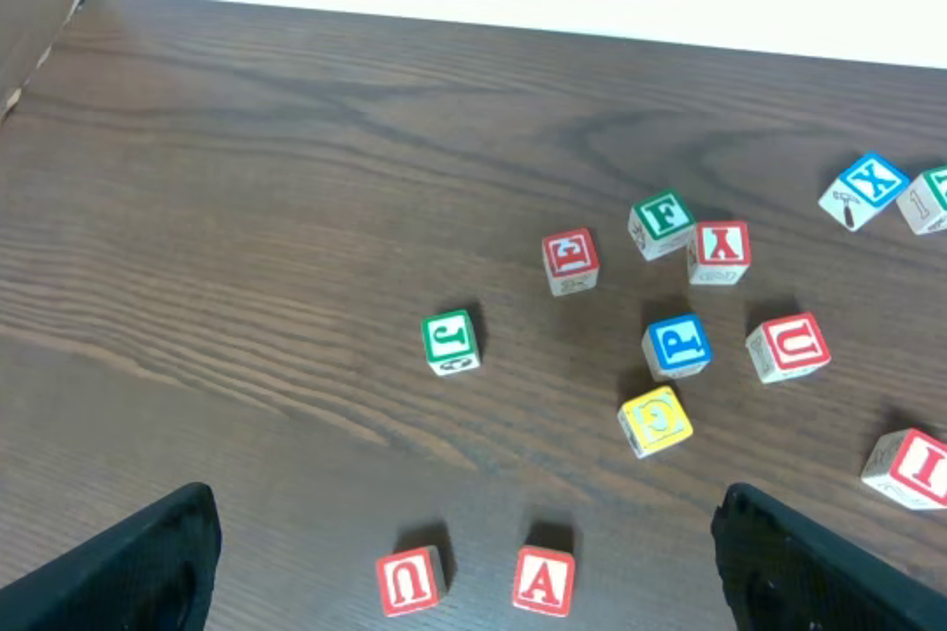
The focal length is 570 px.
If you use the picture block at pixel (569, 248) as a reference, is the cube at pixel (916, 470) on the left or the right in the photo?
right
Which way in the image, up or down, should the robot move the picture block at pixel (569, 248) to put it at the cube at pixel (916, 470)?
down
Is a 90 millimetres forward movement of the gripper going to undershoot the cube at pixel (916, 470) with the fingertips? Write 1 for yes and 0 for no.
1
